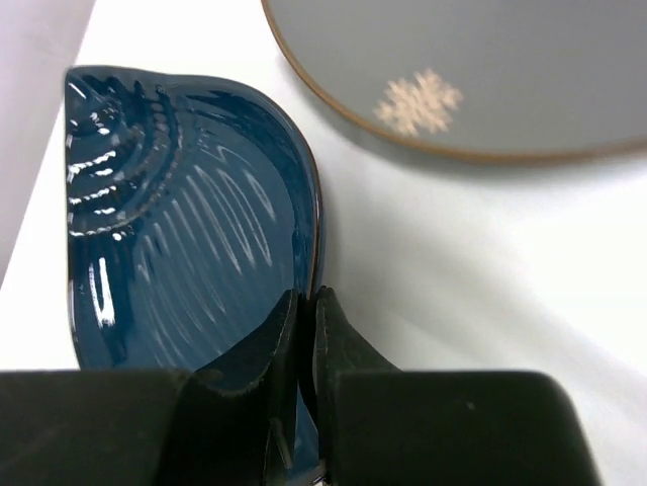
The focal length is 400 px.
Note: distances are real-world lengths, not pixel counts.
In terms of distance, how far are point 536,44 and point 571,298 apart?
73 millimetres

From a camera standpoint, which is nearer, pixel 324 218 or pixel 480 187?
pixel 480 187

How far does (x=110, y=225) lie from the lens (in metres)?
0.201

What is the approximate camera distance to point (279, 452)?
0.067m

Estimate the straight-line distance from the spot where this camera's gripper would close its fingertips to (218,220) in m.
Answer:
0.057

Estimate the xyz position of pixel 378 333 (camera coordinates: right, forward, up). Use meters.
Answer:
(0.019, 0.146, -0.032)

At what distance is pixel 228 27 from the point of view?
0.613 feet

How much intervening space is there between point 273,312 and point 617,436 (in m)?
0.102

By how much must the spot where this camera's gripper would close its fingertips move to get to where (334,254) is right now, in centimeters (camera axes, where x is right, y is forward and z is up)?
(0.9, 0.7, 1.6)

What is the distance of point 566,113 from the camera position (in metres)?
0.105

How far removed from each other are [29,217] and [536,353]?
0.328 m

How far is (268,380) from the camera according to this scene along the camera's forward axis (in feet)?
0.222

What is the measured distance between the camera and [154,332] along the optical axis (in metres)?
0.185

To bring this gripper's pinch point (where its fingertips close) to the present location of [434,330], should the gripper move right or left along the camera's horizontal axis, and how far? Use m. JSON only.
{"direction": "right", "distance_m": 0.042}

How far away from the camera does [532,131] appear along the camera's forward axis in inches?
4.26

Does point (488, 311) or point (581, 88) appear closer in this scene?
point (581, 88)

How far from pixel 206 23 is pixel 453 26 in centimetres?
12.8

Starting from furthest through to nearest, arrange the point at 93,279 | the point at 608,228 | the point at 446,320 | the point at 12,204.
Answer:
the point at 12,204, the point at 93,279, the point at 446,320, the point at 608,228

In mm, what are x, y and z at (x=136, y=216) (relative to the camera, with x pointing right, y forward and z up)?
(-93, 196, 15)

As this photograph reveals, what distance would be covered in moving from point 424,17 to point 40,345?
0.307 m

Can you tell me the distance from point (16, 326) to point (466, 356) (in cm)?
32.1

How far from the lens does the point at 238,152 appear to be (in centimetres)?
17.1

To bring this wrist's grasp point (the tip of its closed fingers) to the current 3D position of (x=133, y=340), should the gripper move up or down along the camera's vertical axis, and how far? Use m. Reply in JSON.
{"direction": "down", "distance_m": 0.026}

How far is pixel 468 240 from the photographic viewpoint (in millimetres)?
131

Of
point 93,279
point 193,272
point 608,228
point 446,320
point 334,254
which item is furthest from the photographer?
point 93,279

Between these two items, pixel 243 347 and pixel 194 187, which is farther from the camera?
pixel 194 187

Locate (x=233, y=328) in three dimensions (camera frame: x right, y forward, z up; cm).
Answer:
(-3.9, 16.7, -3.5)
